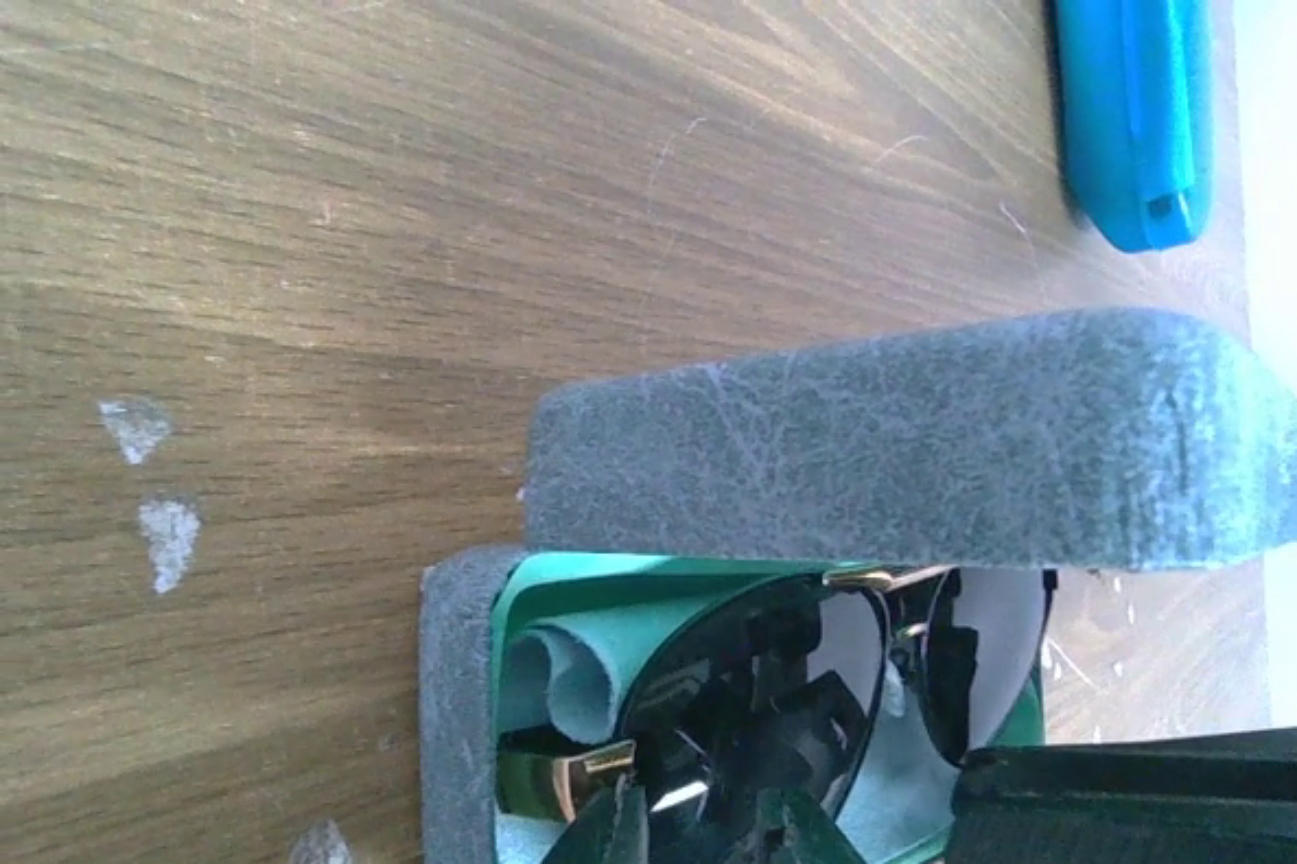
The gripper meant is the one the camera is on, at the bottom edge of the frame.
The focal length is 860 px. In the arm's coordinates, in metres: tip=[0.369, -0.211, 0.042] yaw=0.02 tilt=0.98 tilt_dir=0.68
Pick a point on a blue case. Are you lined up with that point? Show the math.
Blue case: at (1134, 55)
Going straight down, the gripper lands at: (638, 827)
Gap right in the image ≈ 0.205 m
Gap up in the image ≈ 0.196 m
Image right, in the arm's axes = (cos(yaw), sin(yaw)) = (cos(0.02), sin(0.02)) = (1.000, 0.020)
Image up, in the arm's axes = (-sin(yaw), cos(yaw)) = (-0.020, 1.000)
Move = gap right * image right + gap up * image up = 0.205 * (1.000, 0.020) + 0.196 * (-0.020, 1.000) = (0.201, 0.200) m
Target = tip + move = (0.369, -0.211) + (0.201, 0.200) = (0.570, -0.011) m
Length of the move = sqrt(0.201^2 + 0.200^2) = 0.284 m
Lined up (within 0.02 m)? 0.284 >= 0.02, so no
